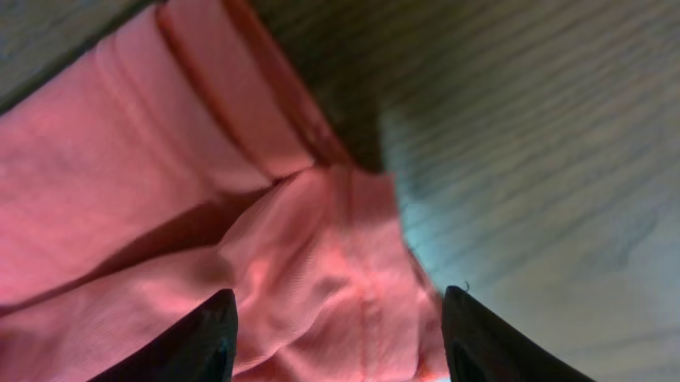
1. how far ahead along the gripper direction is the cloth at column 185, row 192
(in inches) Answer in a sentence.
Measured along the approach axis, the fingertips are short of the cloth at column 185, row 192 by 0.5 in.
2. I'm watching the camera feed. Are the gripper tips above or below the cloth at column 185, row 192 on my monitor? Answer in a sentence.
In the picture, the gripper tips are below the cloth at column 185, row 192.
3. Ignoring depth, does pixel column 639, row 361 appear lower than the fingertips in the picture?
Yes.
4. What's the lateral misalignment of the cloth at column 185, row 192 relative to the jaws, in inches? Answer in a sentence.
The arm's lateral step to align the jaws with the cloth at column 185, row 192 is 1.6 in to the left.
